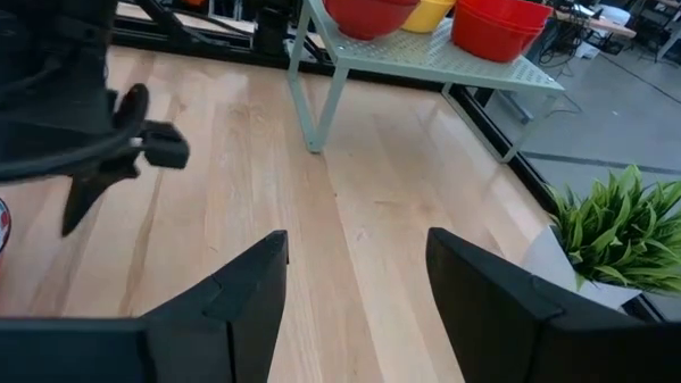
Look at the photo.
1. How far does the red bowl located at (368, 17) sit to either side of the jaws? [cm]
Right by 4.4cm.
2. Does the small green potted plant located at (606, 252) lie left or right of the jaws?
Right.
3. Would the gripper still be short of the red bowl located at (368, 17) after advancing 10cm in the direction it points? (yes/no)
Yes.
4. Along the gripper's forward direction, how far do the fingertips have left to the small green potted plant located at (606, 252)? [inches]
6.3in.
